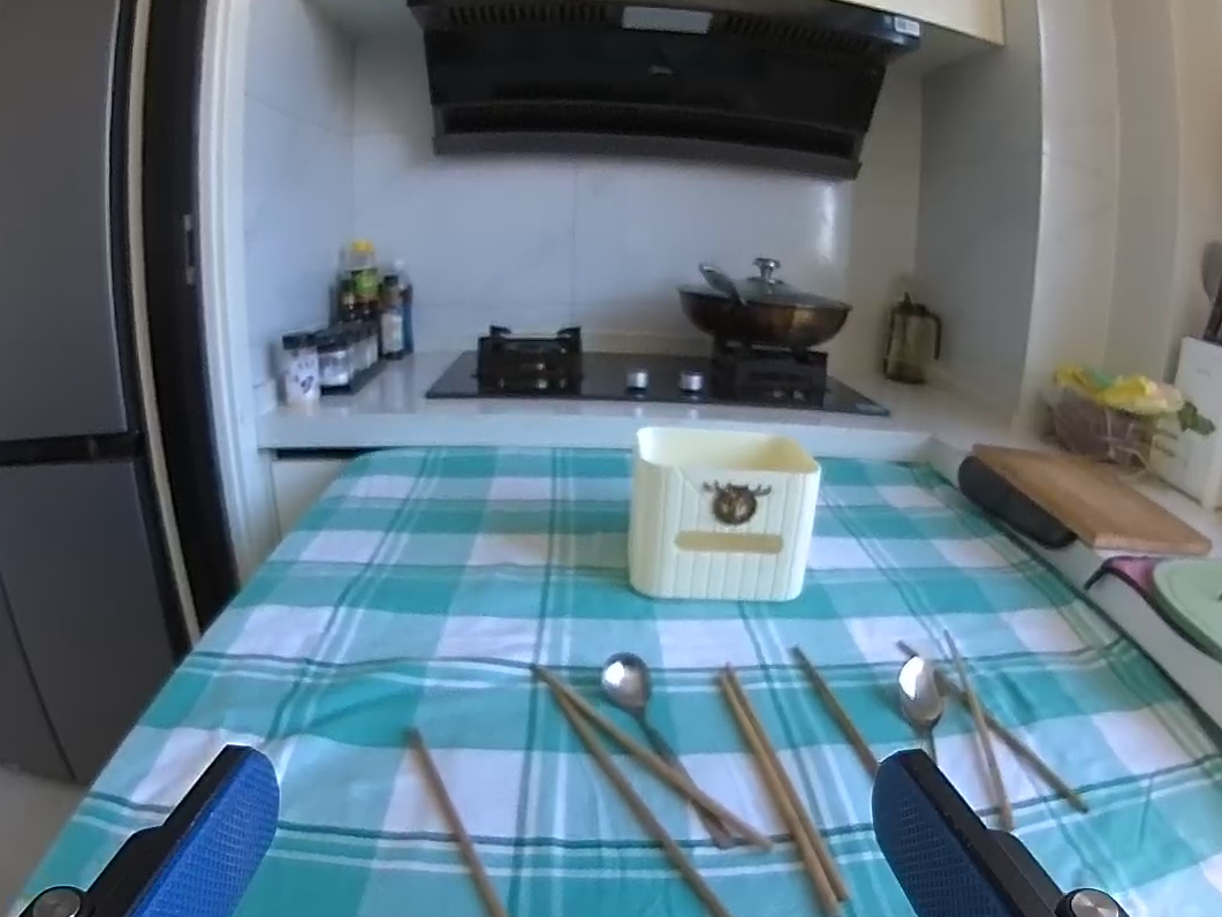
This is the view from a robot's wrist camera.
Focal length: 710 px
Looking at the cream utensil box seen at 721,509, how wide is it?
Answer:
6.2 in
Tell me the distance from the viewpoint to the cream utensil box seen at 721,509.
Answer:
23.0 in
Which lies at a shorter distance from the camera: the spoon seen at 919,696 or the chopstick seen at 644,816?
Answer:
the chopstick
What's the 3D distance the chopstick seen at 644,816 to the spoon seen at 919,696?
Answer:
9.1 in
